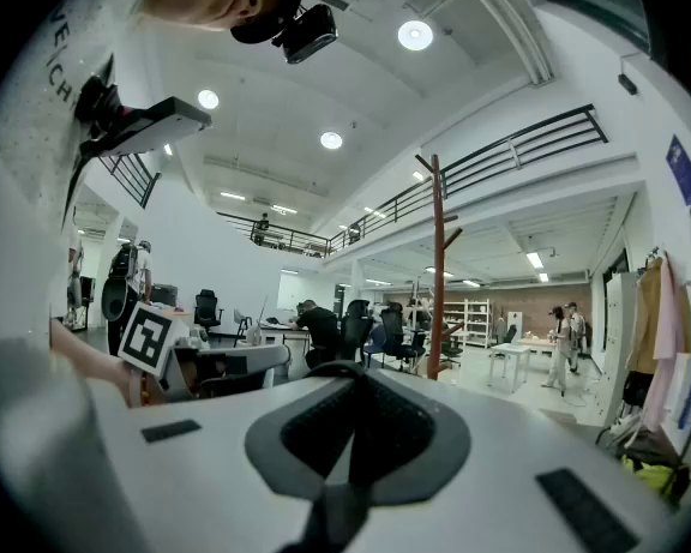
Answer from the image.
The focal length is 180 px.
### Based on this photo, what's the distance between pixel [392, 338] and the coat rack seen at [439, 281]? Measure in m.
About 2.20 m

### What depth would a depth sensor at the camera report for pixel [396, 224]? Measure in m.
About 3.54 m

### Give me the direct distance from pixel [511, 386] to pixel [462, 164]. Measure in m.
About 4.32 m

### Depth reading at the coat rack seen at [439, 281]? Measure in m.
About 0.53 m

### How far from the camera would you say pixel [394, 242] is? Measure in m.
About 3.63 m

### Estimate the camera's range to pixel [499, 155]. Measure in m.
About 1.86 m

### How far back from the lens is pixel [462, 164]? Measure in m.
About 2.49 m

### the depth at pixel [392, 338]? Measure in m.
About 2.50 m

